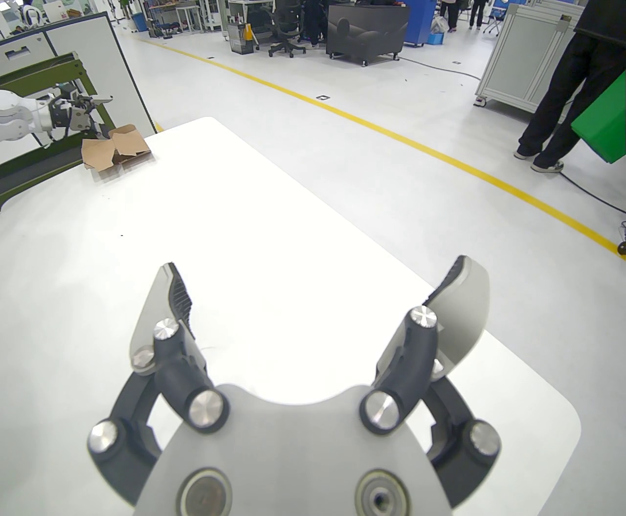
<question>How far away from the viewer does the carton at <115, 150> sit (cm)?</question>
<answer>53 cm</answer>
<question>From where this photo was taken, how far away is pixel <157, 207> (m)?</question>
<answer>0.46 m</answer>
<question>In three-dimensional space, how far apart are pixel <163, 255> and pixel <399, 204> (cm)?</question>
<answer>127 cm</answer>
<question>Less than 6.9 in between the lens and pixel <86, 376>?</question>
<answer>no</answer>
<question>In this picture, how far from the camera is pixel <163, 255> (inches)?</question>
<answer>15 in</answer>
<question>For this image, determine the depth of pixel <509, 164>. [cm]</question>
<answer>163 cm</answer>
